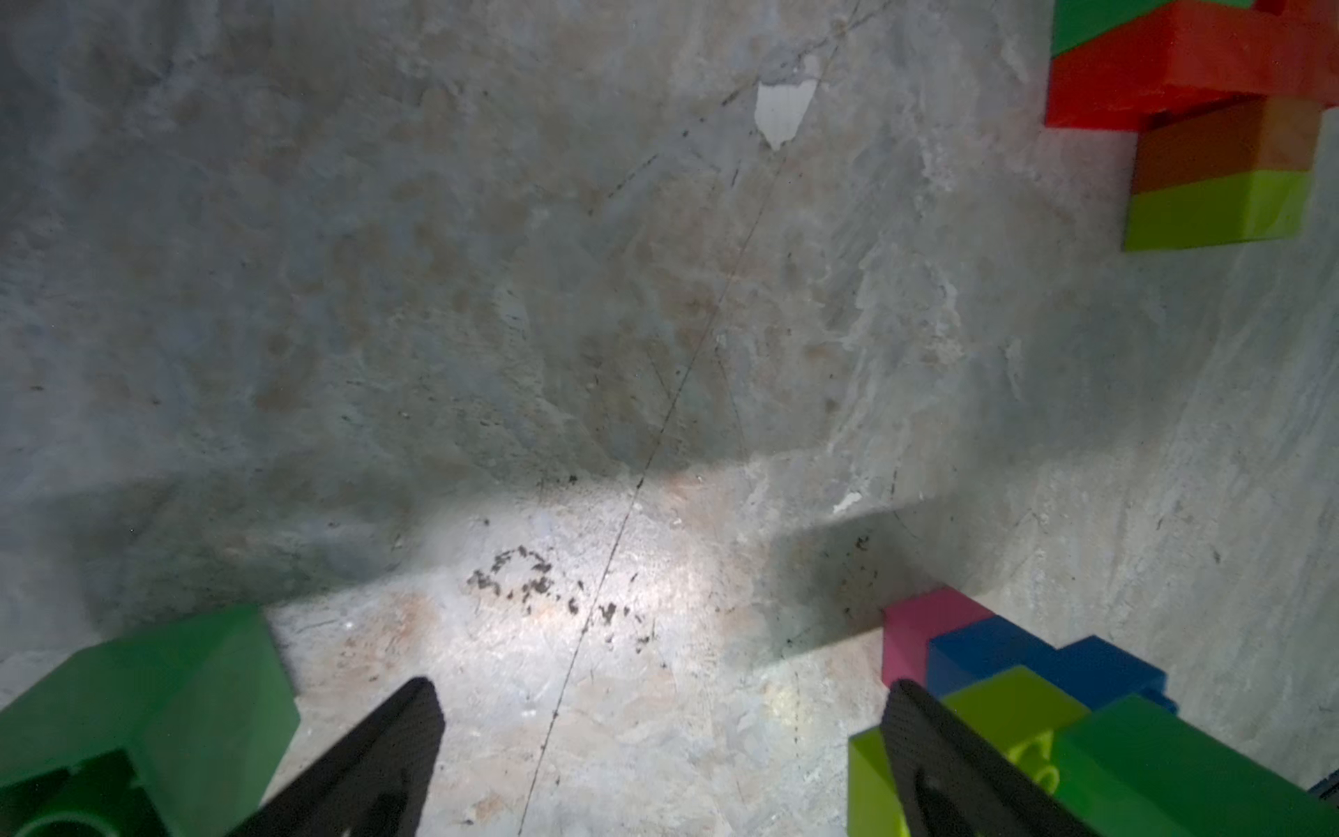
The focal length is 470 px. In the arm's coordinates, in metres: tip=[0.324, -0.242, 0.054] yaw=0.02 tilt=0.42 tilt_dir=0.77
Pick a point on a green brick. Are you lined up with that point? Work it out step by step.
Green brick: at (1155, 780)
Spot straight below the gripper: (612, 580)
Offset right in the image ≈ 0.113 m
Offset up in the image ≈ -0.029 m
Image right, in the arm's axes = (cos(yaw), sin(yaw)) = (cos(0.02), sin(0.02)) = (1.000, 0.020)
Image up, in the arm's axes = (-sin(yaw), cos(yaw)) = (-0.020, 1.000)
Move = offset right × image right + offset up × image up = 0.113 × (1.000, 0.020) + (-0.029) × (-0.020, 1.000) = (0.114, -0.027) m
Target = tip + move = (0.324, -0.242) + (0.114, -0.027) = (0.438, -0.269) m
Distance to move = √(0.114² + (-0.027)²) = 0.117 m
Lined up (within 0.02 m)? 0.117 ≥ 0.02, so no
